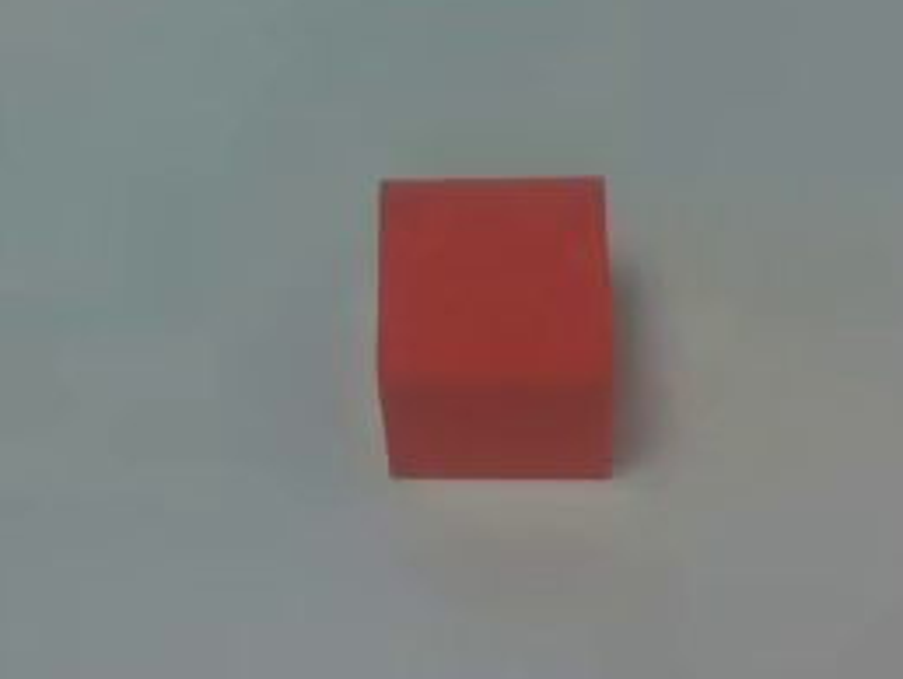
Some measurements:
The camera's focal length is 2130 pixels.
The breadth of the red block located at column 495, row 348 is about 4.0 cm.
